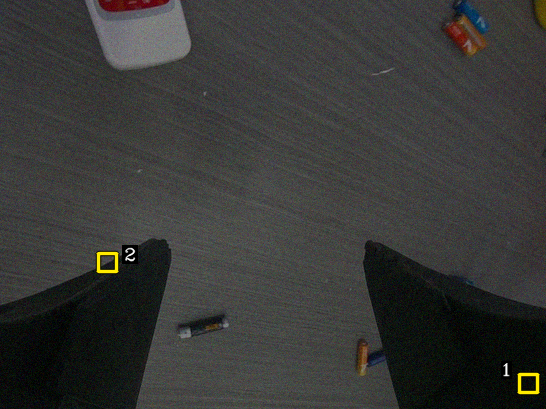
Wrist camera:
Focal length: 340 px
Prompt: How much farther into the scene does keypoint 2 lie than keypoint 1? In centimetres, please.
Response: 18.6

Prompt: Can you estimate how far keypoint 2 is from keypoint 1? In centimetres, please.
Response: 25.3

